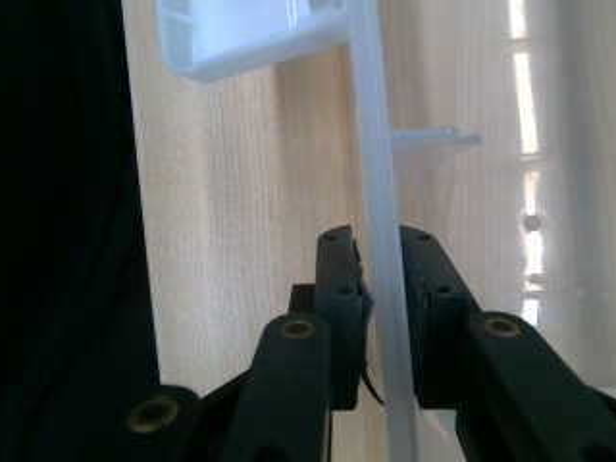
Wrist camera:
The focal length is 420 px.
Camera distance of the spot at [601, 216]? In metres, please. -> 0.163
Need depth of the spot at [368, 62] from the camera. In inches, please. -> 2.7
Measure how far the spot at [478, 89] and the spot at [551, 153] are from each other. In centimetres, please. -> 4.0
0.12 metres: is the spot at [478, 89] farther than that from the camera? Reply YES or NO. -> YES
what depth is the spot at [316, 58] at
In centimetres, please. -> 16.8
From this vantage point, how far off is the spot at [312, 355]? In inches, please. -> 2.5
